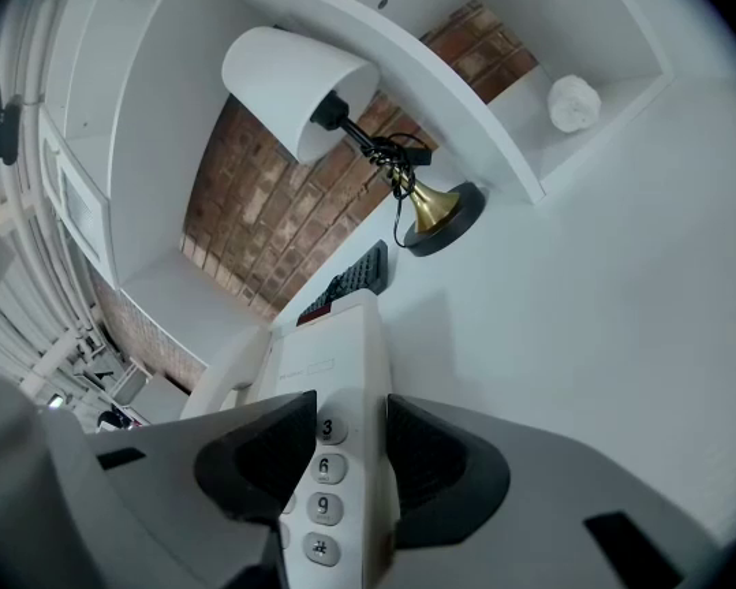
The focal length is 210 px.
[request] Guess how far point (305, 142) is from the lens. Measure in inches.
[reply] 9.4 inches
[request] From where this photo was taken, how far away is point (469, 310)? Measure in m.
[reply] 0.163 metres
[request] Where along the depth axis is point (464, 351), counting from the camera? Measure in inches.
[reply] 5.6 inches
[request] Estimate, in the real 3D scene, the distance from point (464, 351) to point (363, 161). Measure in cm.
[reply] 44.4 centimetres
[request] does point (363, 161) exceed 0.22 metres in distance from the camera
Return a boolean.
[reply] true
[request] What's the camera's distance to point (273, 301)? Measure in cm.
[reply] 70.9 centimetres
